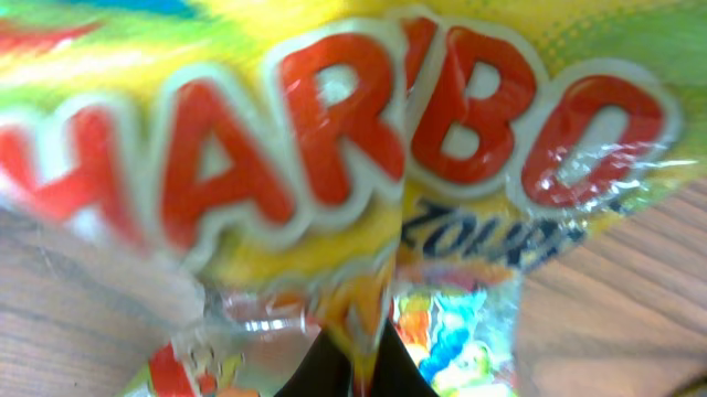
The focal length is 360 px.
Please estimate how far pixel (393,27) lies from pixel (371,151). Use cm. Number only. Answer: 3.4
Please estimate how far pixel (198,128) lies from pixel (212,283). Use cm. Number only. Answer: 5.4
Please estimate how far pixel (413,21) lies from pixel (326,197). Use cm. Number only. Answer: 5.5
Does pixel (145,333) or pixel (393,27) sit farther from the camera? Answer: pixel (145,333)
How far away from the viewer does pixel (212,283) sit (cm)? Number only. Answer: 12.4
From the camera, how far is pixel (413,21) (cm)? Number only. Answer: 9.6
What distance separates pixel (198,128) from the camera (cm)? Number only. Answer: 10.5
